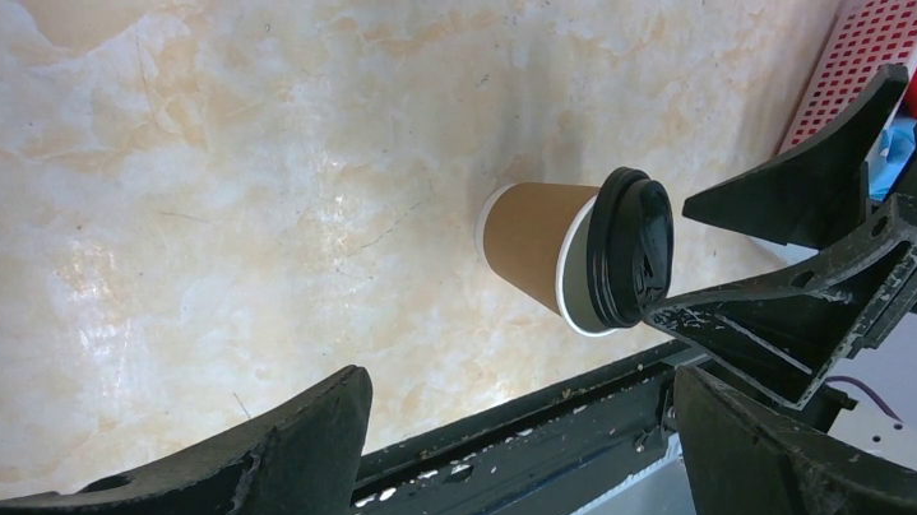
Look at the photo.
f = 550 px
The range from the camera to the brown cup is 309 mm.
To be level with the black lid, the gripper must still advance 126 mm.
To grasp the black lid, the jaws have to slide right.
